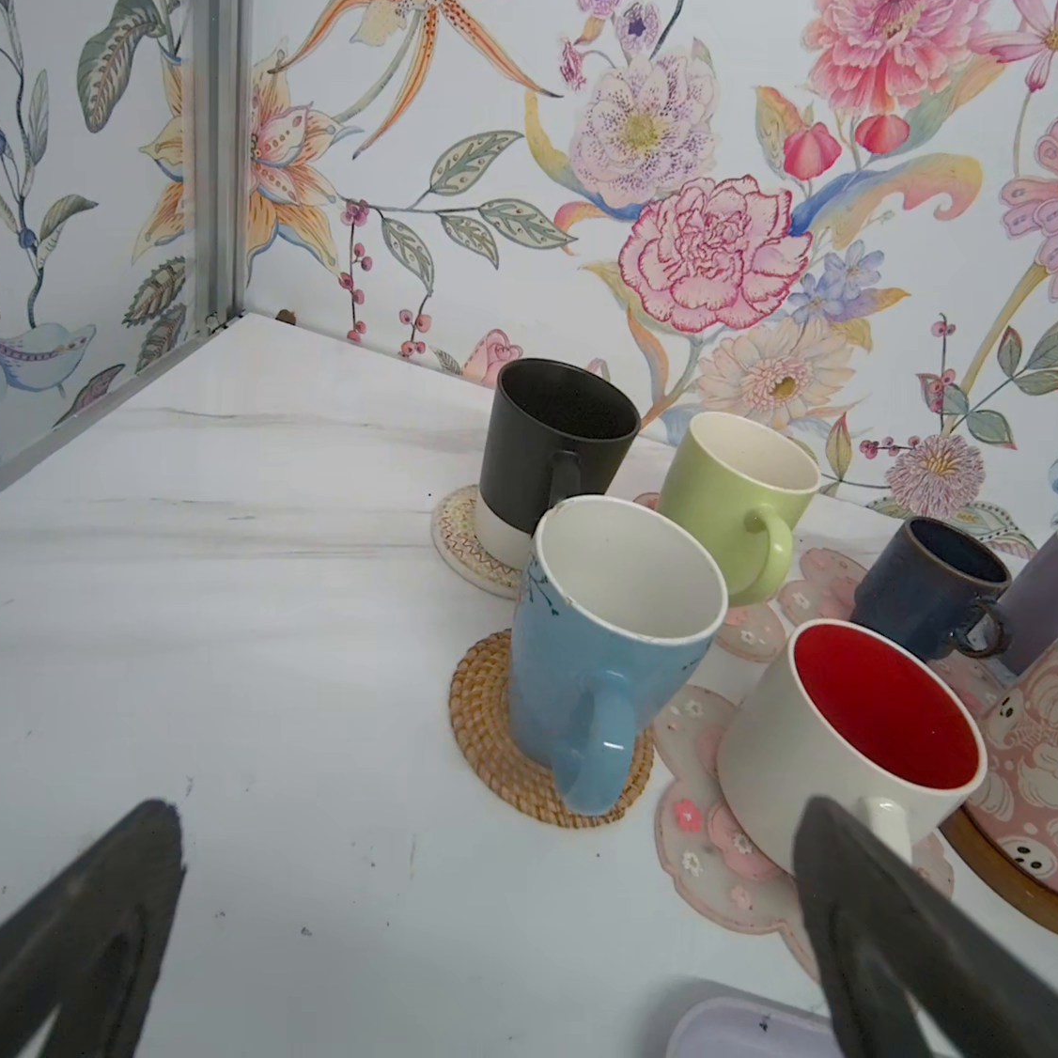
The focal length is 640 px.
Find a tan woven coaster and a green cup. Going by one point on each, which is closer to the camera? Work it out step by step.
Tan woven coaster: pixel (506, 770), depth ≈ 29.6 cm
Green cup: pixel (744, 480), depth ≈ 35.8 cm
Comparison: 29.6 < 35.8
Answer: tan woven coaster
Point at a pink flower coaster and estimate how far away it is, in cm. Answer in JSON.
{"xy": [732, 883], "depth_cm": 28.3}
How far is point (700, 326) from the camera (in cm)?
59.9
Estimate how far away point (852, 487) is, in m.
0.647
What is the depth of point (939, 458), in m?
0.623
